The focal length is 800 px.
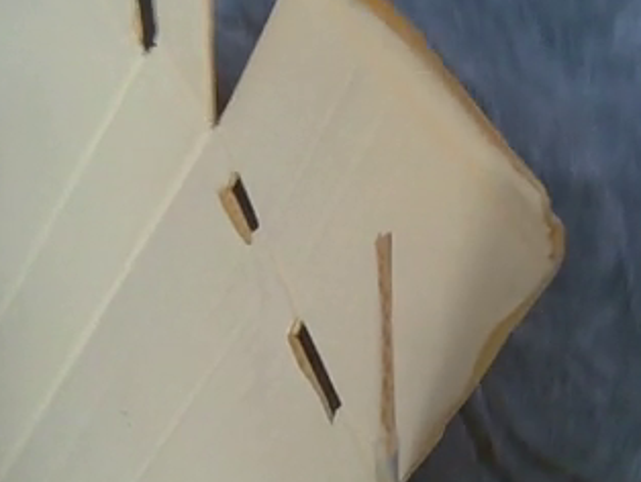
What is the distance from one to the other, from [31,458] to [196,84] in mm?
109

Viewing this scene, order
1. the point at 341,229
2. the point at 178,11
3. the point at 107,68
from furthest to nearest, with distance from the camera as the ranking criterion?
the point at 107,68
the point at 178,11
the point at 341,229

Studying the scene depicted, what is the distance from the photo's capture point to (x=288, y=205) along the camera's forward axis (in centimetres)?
16.6

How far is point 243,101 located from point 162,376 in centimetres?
6.6

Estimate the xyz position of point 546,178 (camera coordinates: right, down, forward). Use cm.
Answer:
(4.1, -1.1, 14.4)

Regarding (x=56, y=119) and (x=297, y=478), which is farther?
(x=56, y=119)

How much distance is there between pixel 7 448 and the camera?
22.6 centimetres

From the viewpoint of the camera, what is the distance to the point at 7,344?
0.779ft

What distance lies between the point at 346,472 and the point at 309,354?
24mm

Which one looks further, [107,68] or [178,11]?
[107,68]

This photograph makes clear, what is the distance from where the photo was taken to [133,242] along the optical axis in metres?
0.20

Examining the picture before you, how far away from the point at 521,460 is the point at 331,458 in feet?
0.12

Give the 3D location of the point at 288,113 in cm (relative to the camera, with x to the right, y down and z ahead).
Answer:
(-0.6, -2.7, 16.9)

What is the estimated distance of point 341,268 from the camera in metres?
0.15

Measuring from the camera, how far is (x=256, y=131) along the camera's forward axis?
0.18 metres

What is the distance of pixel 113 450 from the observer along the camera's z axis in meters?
0.20

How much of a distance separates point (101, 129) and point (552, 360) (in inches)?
5.60

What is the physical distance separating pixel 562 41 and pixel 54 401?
0.16m

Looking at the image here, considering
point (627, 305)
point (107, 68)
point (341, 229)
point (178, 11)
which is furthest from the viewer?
point (107, 68)

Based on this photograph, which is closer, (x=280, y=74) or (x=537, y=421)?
(x=537, y=421)

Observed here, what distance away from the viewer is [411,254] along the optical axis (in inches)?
5.46

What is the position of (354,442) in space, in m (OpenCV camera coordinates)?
(0.006, 0.037, 0.147)

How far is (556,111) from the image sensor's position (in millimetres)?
146
